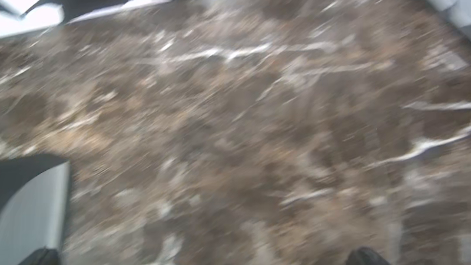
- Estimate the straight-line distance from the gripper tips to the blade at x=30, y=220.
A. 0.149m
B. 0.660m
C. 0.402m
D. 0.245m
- D. 0.245m
